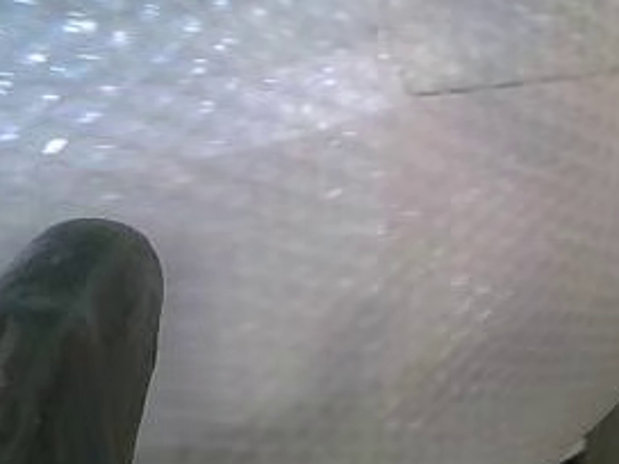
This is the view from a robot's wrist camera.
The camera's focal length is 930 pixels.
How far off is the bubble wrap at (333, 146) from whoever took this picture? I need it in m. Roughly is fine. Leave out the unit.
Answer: 0.24
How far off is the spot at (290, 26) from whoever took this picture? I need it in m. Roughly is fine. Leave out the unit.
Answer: 0.23
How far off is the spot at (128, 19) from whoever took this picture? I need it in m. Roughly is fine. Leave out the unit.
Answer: 0.21
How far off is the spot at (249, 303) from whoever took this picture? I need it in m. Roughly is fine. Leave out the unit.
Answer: 0.25
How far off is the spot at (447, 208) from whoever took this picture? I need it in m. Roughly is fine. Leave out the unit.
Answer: 0.28
